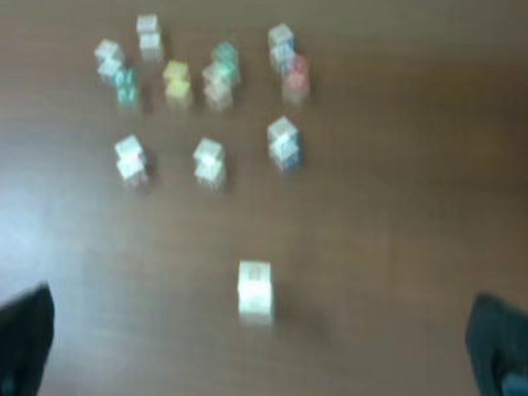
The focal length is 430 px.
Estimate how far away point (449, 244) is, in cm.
51.6
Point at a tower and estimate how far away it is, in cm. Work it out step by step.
Pixel: (254, 290)
Opposite edges: (237, 293), (273, 293)
Size in the image = 273 - 237 = 36 px
True size ≈ 3.5 cm
Distance from the camera = focal length * true size / size in the image = 430 * 3.5 / 36 = 41.8 cm
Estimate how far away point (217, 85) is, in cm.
62.5
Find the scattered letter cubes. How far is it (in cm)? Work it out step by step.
Pixel: (208, 158)
Opposite edges: (209, 139), (209, 187)
Size in the image = 187 - 139 = 48 px
True size ≈ 6.5 cm
Distance from the camera = focal length * true size / size in the image = 430 * 6.5 / 48 = 58.2 cm
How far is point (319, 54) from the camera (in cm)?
68.1
